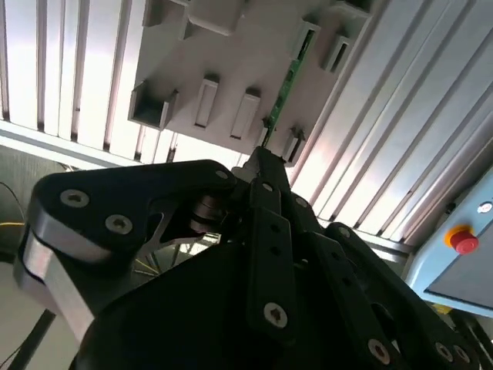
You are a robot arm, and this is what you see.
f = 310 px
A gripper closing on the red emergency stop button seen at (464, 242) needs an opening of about 3.0 cm.
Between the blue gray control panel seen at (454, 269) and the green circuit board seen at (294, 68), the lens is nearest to the green circuit board.
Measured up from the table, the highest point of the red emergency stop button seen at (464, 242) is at 6.2 cm.
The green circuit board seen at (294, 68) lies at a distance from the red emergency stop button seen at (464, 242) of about 30.3 cm.
